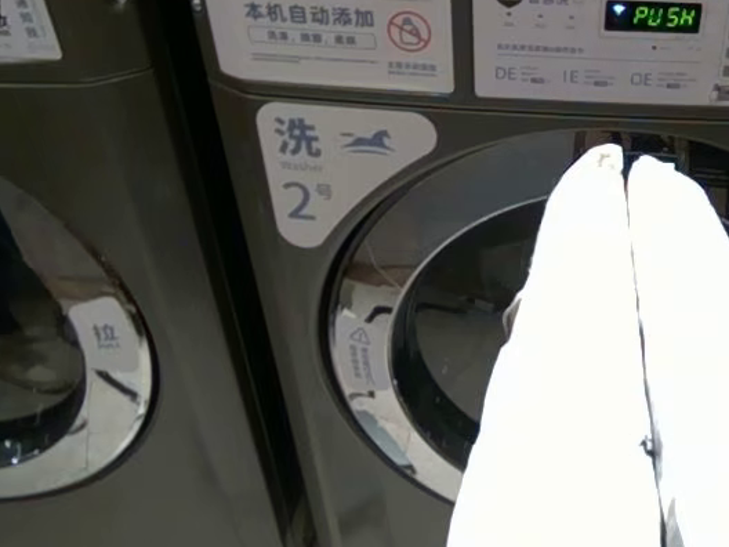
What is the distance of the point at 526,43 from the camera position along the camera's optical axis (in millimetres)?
659

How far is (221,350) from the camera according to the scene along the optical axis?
1.01 meters

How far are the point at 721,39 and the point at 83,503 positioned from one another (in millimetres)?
930

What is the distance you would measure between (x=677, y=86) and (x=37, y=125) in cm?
53.0

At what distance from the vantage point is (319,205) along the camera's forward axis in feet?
2.66

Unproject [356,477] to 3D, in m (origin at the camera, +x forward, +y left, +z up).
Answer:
(1.064, 0.005, -0.232)

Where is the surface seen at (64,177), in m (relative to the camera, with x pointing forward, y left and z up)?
(0.857, 0.256, 0.085)

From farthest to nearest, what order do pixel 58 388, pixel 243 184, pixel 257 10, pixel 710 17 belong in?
1. pixel 58 388
2. pixel 243 184
3. pixel 257 10
4. pixel 710 17

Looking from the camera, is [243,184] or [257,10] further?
[243,184]

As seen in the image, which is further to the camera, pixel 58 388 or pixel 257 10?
pixel 58 388

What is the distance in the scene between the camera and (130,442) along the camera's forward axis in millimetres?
1091

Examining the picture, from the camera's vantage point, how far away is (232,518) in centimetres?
118.5

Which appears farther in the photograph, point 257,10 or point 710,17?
point 257,10

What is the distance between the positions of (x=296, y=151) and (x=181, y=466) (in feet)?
1.63

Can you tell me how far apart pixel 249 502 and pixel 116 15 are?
0.64 metres

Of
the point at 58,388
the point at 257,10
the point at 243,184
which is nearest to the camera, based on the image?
the point at 257,10

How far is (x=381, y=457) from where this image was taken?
40.07 inches

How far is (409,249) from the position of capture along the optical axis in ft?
2.71

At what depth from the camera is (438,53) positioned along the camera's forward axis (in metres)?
0.68

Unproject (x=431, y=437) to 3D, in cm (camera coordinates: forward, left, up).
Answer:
(97.3, -7.3, -17.3)

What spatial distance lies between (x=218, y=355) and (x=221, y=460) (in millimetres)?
167

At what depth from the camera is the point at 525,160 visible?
0.74m

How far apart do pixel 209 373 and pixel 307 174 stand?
1.050 ft
